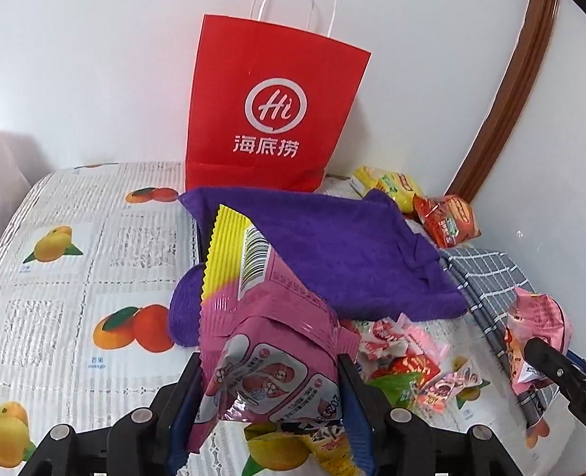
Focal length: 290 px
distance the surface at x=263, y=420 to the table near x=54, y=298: 27.2 centimeters
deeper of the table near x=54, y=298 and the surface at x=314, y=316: the table near x=54, y=298
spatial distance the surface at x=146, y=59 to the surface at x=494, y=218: 84.7 centimeters
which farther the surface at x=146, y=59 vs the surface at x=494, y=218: the surface at x=494, y=218
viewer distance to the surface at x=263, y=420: 8.7 centimeters
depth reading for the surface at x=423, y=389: 24.6 centimeters
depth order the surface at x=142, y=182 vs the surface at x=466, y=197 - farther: the surface at x=466, y=197
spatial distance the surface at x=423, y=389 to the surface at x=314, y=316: 23.0 centimeters
